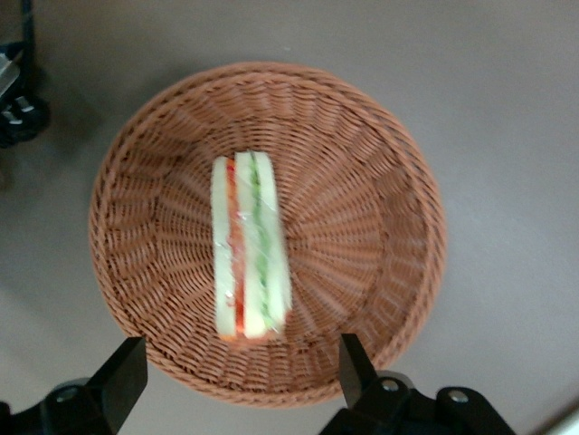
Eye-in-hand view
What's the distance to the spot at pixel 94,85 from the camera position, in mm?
320 mm
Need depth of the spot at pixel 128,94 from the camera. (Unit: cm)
32.0 cm
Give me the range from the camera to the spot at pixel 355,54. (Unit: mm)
301 mm
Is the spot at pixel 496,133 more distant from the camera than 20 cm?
yes
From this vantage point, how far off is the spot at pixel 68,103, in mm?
325 mm
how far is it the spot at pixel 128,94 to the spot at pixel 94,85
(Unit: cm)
3.3 cm
